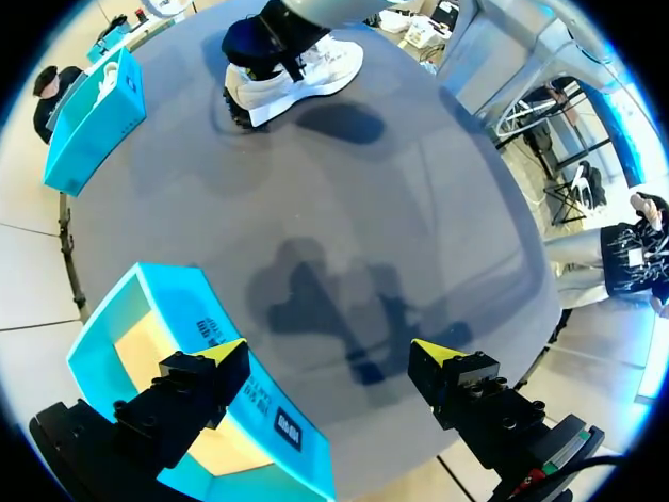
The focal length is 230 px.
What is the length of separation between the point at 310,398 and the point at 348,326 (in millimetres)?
134

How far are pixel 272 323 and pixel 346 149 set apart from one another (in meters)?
0.29

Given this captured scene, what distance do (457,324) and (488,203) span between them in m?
0.24

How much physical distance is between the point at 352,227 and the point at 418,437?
1.387 feet

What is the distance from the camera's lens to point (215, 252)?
1.004 ft

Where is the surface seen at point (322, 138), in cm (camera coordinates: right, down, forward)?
(-2.0, -18.8, 34.2)

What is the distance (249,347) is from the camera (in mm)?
296

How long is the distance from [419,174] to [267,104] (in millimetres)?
281

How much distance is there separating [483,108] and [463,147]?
51.1cm

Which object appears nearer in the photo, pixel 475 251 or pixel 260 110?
pixel 260 110

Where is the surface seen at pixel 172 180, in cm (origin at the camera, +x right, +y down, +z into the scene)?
(-28.5, -12.7, 30.8)

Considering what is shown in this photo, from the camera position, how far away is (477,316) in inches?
13.41

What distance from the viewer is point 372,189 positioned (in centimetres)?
34.1

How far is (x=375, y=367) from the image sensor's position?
0.31 m

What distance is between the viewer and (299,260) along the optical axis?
31.8 centimetres

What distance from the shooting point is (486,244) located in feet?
1.17

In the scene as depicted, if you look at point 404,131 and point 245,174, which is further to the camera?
point 404,131

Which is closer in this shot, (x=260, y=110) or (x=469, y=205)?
(x=260, y=110)

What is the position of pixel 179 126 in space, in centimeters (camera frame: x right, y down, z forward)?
(-30.7, -25.3, 31.9)

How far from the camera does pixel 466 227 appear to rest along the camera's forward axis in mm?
354

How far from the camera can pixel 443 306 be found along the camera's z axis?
335 mm
